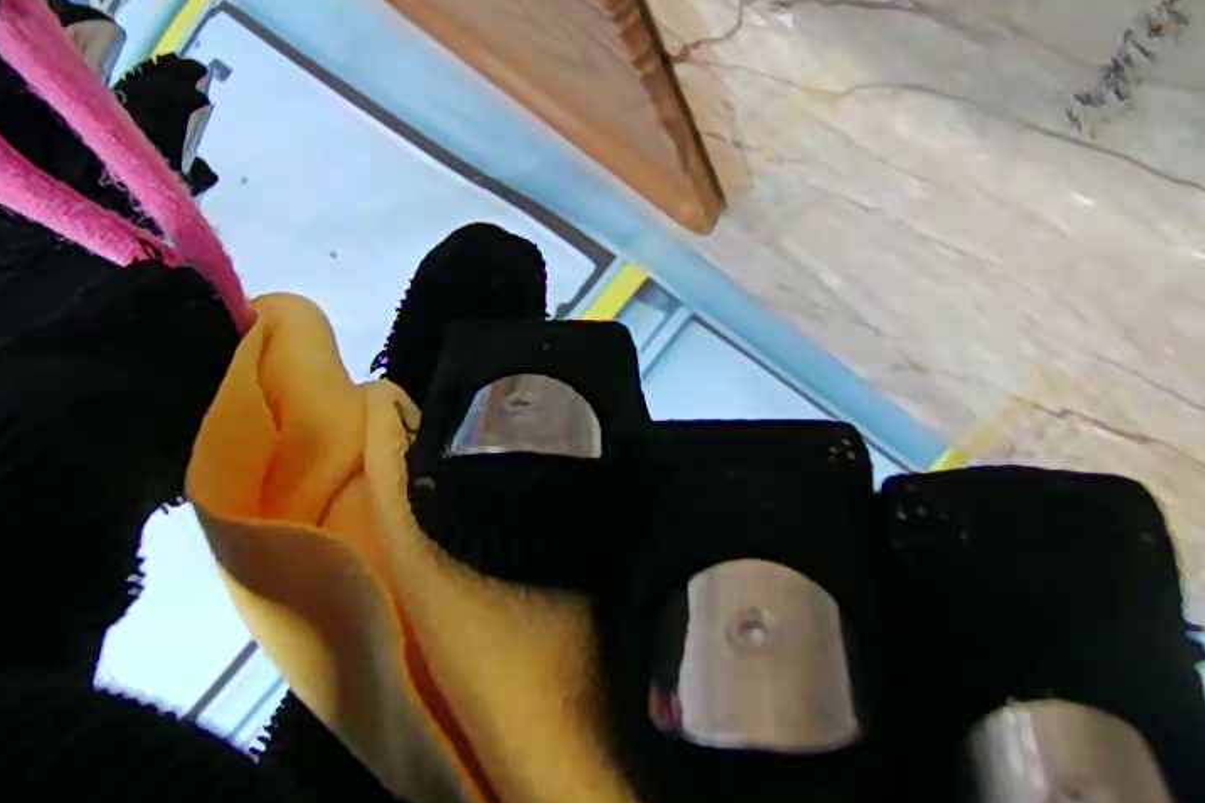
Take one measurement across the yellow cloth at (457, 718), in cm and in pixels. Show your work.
Physical size ≈ 2.0 cm
Endpoints: (389, 788), (578, 596)
Apparent size = √((578 - 389)² + (788 - 596)²) = 269 px
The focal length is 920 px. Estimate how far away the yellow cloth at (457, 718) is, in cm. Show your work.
Depth = focal length · physical size / apparent size = 920 · 2.0 / 269 = 6.8 cm
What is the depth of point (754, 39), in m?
0.261
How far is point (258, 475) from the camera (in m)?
0.082
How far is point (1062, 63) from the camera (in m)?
0.170
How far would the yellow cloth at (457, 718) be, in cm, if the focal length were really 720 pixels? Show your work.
Depth = focal length · physical size / apparent size = 720 · 2.0 / 269 = 5.4 cm
